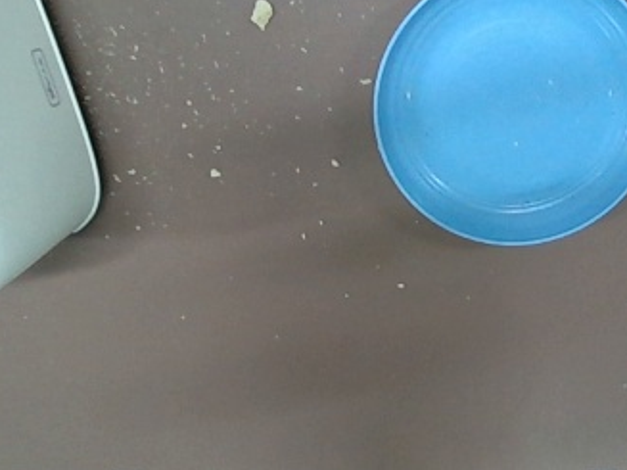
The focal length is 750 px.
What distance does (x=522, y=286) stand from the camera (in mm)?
564

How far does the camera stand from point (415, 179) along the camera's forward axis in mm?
528

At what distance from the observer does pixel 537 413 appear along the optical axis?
0.605 meters

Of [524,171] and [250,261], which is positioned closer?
[524,171]

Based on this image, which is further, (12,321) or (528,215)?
(12,321)

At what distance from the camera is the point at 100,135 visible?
0.561 m

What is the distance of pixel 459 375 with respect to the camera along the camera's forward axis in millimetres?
601

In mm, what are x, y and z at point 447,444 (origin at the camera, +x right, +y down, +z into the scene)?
(115, 178, 628)

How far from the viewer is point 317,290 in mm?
588

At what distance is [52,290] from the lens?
2.025 ft

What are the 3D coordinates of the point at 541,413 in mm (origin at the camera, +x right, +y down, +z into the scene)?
(190, 149, 605)

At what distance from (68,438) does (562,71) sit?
0.507 metres

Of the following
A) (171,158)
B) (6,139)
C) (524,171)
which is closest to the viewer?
(6,139)

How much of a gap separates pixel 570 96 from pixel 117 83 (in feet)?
1.049

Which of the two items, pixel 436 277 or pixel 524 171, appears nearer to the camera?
pixel 524 171

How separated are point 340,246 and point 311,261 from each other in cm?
2.6

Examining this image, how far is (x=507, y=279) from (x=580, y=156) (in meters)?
0.111

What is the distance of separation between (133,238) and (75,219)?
5.8 centimetres

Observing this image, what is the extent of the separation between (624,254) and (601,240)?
0.022 m

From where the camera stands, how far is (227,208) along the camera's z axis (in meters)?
0.571

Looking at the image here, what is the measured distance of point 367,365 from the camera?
608mm

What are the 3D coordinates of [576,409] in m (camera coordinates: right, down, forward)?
(0.218, 0.146, 0.599)

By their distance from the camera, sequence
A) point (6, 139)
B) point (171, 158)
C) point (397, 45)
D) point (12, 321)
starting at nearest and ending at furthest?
point (6, 139) < point (397, 45) < point (171, 158) < point (12, 321)
